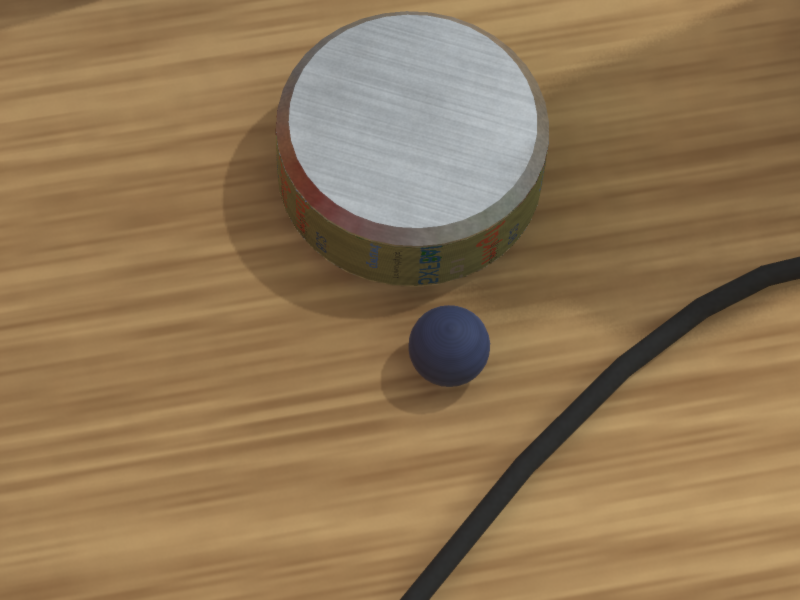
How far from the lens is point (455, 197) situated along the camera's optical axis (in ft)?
2.451

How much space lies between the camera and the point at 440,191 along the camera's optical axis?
0.748m

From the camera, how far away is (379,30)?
2.538ft

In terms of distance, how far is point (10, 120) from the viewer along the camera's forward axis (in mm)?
795

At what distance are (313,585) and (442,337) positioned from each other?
83 millimetres

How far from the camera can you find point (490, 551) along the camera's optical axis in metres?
0.732

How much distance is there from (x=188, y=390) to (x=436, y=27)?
0.455ft

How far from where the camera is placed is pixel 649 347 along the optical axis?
0.757 m

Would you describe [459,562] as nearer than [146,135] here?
Yes

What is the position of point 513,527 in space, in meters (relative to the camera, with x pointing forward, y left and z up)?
(0.736, -0.034, -0.068)

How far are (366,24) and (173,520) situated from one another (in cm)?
16.8

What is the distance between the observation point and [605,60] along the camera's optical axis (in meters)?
0.813

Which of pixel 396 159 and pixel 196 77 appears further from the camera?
pixel 196 77

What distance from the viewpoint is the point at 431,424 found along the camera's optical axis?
751 mm

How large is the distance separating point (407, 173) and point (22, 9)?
0.506ft

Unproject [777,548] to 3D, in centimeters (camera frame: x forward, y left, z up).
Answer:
(73.5, -11.3, -7.4)

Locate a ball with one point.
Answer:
[449, 346]
